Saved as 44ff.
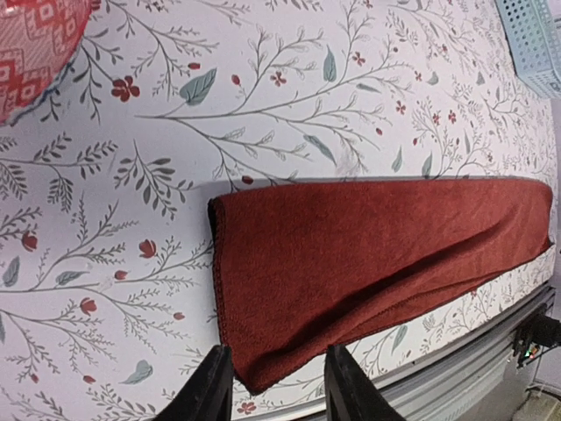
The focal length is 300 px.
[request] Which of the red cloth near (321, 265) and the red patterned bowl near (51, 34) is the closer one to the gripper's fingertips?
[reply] the red cloth
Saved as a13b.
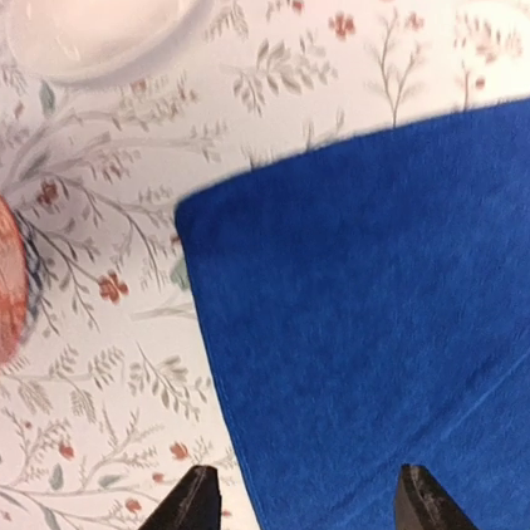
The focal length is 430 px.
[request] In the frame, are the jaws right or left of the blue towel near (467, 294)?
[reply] left
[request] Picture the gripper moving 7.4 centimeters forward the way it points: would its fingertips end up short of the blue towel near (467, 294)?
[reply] yes
